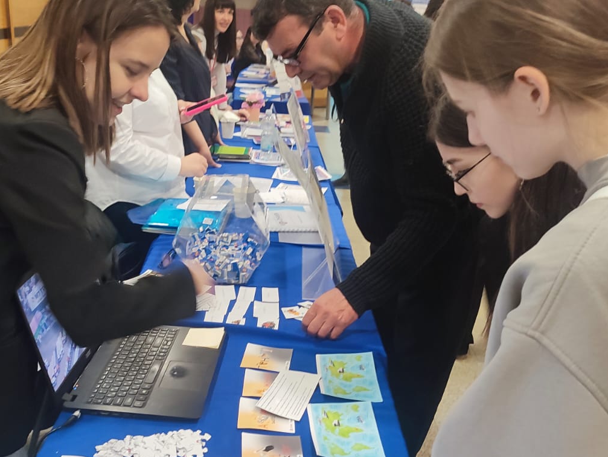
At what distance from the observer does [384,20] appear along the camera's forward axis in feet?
4.81

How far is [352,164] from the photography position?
178 cm

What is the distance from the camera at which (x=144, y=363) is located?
123cm

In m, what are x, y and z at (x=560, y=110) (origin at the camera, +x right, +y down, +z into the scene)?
(0.25, -0.11, 0.61)

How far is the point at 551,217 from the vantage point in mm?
901

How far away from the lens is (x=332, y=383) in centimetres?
122

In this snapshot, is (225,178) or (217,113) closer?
(225,178)

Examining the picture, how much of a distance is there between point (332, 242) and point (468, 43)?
96 centimetres

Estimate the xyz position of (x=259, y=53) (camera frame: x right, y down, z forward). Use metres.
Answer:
(-0.46, -1.79, 6.46)

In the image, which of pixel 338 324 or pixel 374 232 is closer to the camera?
pixel 338 324

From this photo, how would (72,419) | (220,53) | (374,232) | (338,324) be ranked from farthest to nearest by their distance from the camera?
(220,53), (374,232), (338,324), (72,419)

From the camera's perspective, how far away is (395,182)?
1561 millimetres

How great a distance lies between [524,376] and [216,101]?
2.07 metres

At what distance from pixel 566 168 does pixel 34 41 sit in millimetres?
829

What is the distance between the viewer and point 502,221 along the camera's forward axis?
1.47 m

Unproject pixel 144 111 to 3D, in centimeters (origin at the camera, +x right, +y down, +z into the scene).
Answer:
(-58, -42, 222)

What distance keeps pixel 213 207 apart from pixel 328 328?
69cm

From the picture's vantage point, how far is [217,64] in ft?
15.0

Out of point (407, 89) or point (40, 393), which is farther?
point (407, 89)

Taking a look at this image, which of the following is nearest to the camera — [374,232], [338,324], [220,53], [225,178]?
[338,324]

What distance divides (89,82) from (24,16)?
7.71 ft

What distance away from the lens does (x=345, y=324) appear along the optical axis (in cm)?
138

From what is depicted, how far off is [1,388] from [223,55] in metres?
4.24
